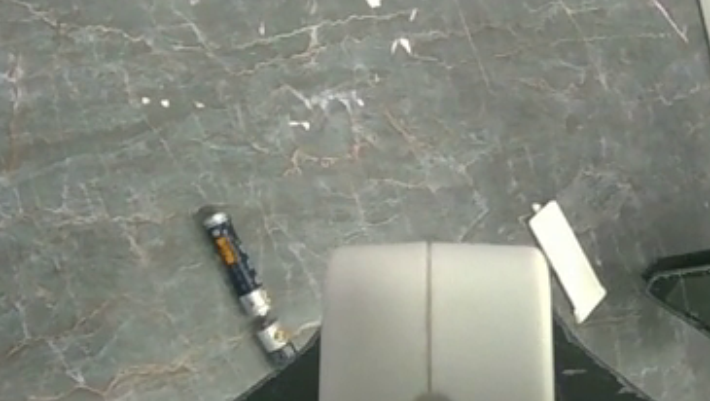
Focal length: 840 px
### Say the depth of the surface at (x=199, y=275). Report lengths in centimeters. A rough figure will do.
32 cm

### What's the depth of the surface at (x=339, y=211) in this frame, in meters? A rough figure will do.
0.36 m

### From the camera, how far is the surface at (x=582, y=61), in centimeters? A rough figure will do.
47 cm

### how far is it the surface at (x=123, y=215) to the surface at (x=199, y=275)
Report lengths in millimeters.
35 mm

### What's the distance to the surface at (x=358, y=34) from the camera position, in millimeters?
385 mm

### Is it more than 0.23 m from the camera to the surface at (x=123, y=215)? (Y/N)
Y

